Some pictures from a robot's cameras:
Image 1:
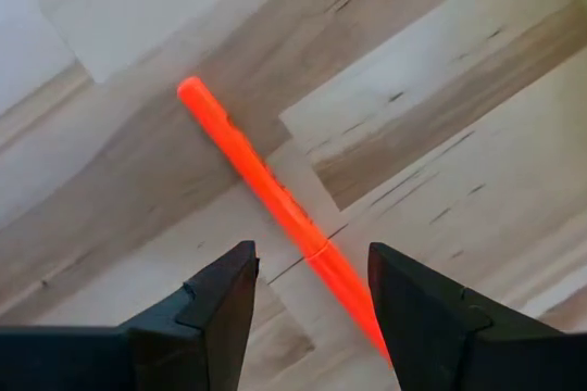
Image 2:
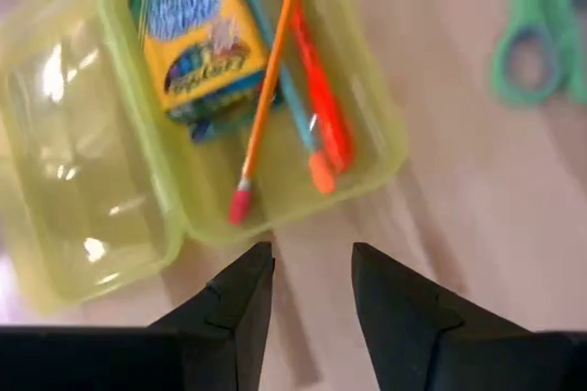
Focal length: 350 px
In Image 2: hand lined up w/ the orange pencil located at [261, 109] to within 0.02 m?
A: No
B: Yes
A
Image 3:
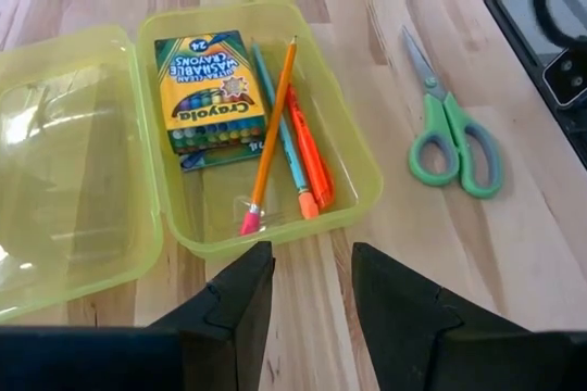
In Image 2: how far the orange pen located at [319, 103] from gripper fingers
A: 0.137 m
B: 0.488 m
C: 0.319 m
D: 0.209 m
A
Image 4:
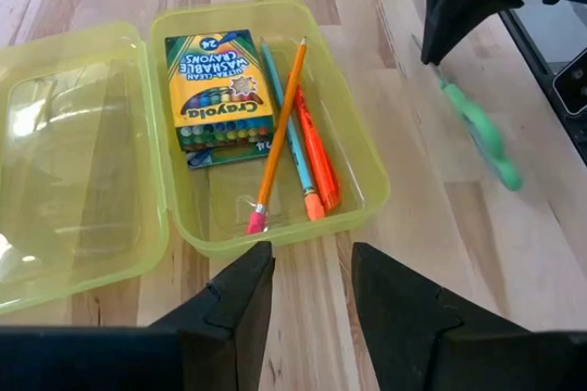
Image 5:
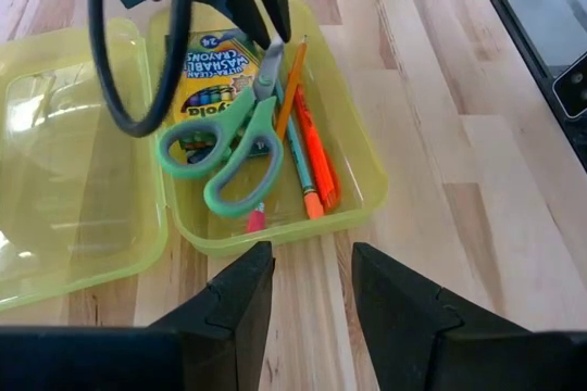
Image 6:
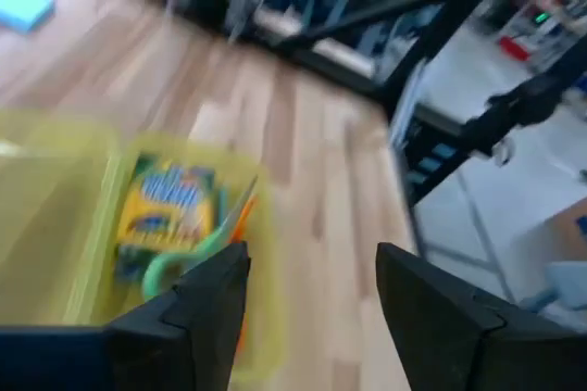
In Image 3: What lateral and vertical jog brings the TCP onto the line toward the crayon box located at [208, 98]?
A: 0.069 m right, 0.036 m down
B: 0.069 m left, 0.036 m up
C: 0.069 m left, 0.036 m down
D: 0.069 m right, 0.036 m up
B
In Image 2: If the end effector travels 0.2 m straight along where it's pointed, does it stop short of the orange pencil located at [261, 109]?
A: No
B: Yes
A
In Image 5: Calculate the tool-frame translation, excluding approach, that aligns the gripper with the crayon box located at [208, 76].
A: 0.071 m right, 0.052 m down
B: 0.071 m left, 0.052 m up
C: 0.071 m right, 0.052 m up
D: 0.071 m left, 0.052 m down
B
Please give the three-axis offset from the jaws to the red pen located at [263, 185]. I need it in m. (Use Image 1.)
0.018 m left, 0.019 m up, 0.018 m forward
